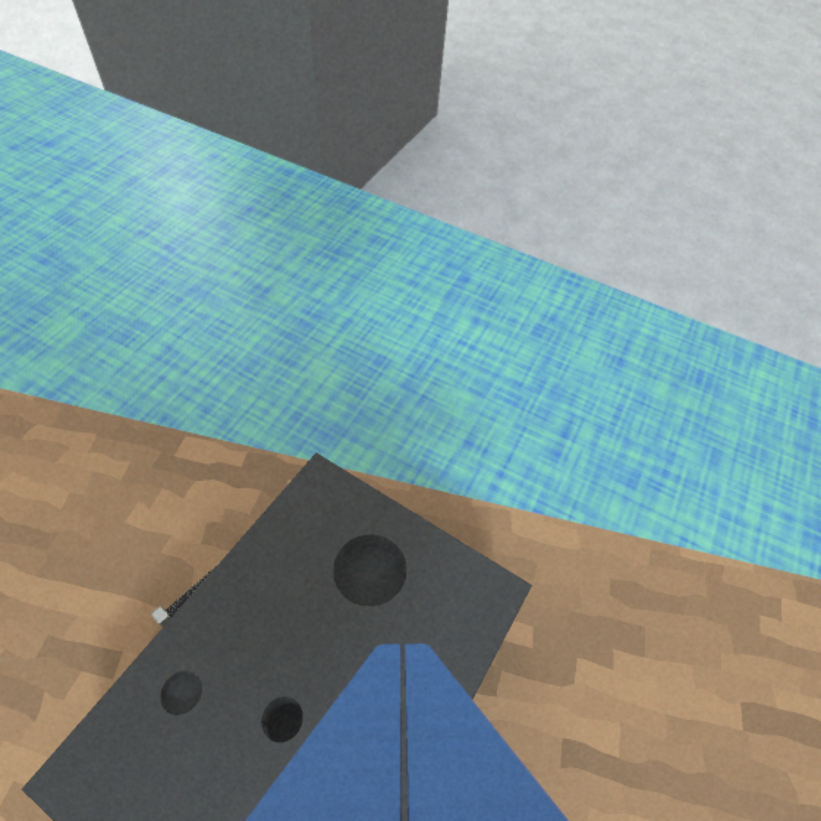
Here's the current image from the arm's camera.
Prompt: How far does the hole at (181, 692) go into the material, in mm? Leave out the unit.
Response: 4

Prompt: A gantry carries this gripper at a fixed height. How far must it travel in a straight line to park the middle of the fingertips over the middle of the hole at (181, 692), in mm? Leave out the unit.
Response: 55

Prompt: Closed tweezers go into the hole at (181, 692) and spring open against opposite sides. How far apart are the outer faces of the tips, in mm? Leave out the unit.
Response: 11

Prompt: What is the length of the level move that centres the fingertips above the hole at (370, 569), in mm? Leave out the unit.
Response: 40

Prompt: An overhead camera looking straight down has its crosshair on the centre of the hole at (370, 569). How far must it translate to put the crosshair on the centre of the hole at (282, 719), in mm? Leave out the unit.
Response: 46

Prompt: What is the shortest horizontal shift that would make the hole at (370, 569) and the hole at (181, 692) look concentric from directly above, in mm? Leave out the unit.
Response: 59

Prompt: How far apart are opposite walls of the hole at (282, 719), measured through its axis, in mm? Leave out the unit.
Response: 11

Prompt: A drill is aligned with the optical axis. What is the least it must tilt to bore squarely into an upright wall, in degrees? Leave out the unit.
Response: 55

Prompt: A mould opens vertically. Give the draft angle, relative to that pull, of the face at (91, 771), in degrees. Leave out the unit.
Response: 90

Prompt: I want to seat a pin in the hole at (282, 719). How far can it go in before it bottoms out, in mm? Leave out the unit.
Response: 11

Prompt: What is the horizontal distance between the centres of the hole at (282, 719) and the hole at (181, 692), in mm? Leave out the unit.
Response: 28

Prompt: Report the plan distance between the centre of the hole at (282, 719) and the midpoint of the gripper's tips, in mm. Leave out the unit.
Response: 28

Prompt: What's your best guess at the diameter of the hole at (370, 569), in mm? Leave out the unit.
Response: 22

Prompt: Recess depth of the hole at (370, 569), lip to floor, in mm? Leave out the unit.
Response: 10

